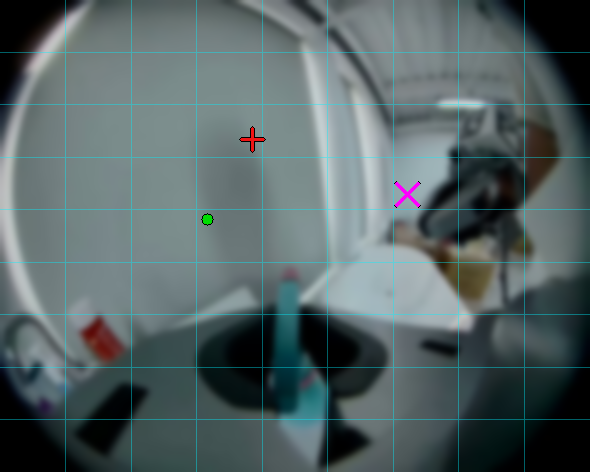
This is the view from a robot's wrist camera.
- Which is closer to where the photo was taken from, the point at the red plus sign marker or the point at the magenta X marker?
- Going with the point at the red plus sign marker.
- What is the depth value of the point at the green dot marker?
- 0.446 m, roughly.
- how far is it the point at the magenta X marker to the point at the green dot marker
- 3.751 m
